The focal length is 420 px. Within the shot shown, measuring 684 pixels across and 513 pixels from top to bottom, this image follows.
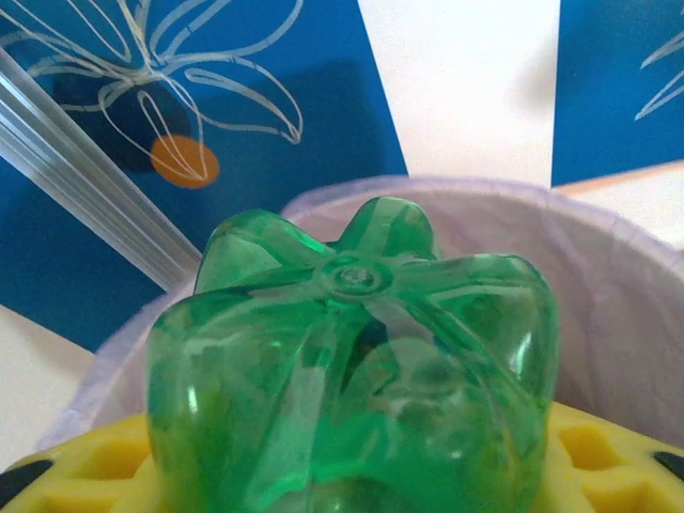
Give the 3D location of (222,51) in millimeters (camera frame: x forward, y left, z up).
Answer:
(297, 85, 145)

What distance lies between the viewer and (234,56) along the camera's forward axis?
300 millimetres

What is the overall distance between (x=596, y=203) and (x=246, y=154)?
1.103 ft

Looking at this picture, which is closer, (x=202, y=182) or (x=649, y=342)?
(x=649, y=342)

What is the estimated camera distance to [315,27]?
0.927 feet

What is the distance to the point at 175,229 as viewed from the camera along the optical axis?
0.451 metres

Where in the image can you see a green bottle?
(354, 363)

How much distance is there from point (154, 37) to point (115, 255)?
0.214 meters

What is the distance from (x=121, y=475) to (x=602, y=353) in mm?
205

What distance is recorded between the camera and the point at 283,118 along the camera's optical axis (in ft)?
1.115

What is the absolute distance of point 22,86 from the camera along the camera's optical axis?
31.2cm

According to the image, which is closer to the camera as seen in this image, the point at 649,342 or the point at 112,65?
the point at 649,342

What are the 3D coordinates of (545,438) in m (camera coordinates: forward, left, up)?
(0.068, -0.033, -0.030)

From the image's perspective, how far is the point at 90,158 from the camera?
36.3cm

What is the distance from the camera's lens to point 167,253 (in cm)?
45.4

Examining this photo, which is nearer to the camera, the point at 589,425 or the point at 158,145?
the point at 589,425

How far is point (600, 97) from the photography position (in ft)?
1.043

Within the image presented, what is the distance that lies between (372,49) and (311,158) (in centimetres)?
10.9
